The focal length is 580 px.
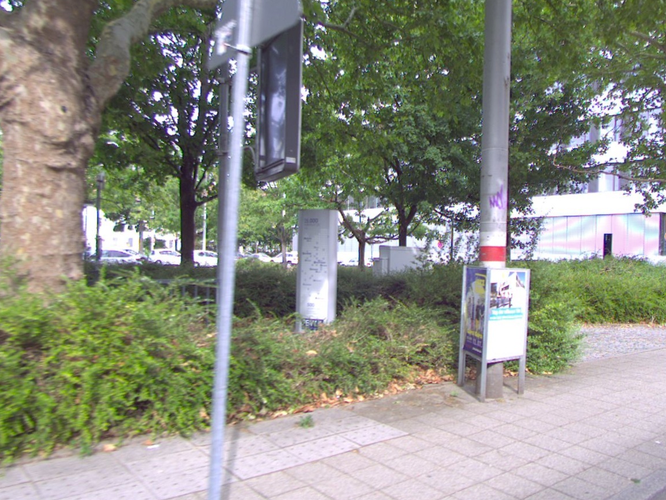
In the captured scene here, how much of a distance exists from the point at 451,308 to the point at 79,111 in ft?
15.4

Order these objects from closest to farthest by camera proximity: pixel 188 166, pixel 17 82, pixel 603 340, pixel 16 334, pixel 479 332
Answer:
pixel 16 334
pixel 17 82
pixel 479 332
pixel 603 340
pixel 188 166

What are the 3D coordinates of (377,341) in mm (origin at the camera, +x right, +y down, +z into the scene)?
(470, 923, 5966)

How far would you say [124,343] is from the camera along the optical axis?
416 centimetres

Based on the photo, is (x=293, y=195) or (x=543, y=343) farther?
(x=293, y=195)

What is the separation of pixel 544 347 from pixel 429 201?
40.3ft

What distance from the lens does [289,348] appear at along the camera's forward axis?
21.7ft

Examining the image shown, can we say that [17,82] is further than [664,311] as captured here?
No

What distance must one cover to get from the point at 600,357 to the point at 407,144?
1112 centimetres

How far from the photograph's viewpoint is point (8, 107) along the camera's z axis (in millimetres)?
4226

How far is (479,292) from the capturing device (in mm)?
5739

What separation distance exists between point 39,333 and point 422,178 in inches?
660

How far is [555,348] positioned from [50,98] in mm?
6325

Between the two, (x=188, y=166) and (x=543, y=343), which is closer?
(x=543, y=343)

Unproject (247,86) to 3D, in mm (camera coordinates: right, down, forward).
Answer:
(-353, -652, 2426)

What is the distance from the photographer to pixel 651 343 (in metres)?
10.1

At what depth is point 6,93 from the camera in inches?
165

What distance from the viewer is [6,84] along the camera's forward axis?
13.7 ft

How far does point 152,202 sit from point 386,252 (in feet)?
46.0

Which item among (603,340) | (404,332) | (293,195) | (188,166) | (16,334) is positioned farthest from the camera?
(293,195)

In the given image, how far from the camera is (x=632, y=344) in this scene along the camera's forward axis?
970 cm

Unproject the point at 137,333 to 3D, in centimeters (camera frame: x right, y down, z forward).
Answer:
(-149, 61, 448)

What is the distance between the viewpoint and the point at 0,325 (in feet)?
11.8
